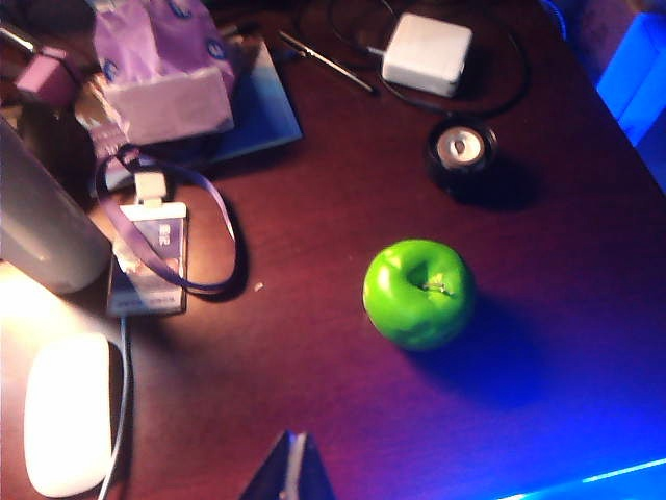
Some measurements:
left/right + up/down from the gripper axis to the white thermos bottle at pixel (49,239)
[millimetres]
205 millimetres left, 80 millimetres down.
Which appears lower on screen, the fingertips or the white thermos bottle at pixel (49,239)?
The fingertips.
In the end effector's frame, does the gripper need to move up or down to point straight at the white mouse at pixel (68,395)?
Down.
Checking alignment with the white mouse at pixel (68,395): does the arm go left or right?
Left.
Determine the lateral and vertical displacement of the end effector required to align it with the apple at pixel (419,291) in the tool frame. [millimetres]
59 millimetres right, 95 millimetres down.
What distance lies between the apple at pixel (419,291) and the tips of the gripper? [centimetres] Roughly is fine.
23 centimetres.
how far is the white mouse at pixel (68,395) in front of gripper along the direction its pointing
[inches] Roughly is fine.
7 inches.
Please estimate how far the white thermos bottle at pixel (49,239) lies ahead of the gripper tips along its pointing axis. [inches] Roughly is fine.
9 inches.
